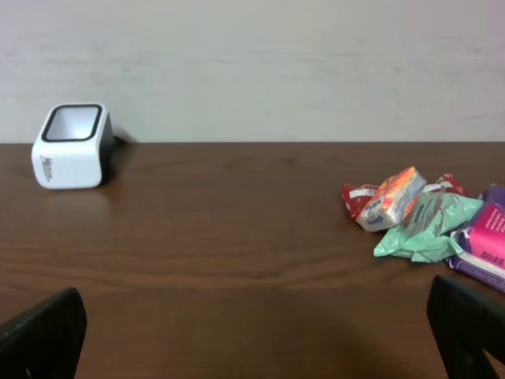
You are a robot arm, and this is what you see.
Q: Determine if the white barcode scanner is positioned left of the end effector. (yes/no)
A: Yes.
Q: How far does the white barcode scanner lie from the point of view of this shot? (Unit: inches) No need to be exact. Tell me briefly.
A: Maybe 18in.
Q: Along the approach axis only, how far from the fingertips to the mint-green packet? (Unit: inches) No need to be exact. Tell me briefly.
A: Roughly 8in.
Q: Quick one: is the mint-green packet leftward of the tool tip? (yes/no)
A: No.
